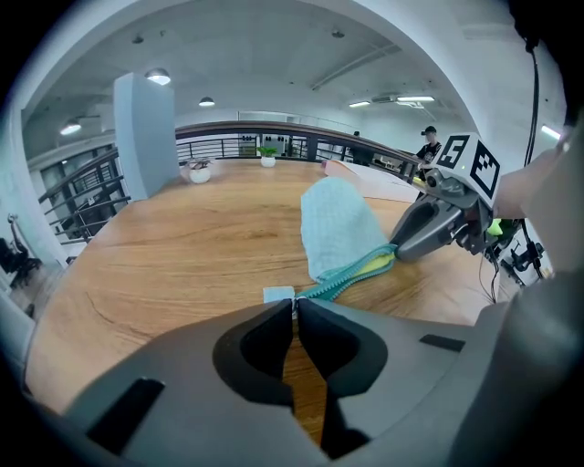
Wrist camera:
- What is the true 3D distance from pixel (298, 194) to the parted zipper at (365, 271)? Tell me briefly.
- Looks like 24.3 cm.
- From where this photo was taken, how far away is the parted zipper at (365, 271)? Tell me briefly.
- Approximately 14.9 cm.
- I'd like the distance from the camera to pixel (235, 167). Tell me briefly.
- 53.9 cm or so.
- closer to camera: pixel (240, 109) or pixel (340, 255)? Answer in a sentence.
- Pixel (340, 255) is closer.
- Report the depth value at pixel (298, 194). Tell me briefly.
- Maybe 33.5 cm.
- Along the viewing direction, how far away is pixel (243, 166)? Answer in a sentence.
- It's roughly 56.4 cm from the lens.
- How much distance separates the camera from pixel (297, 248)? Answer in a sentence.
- Pixel (297, 248) sits about 18.1 cm away.
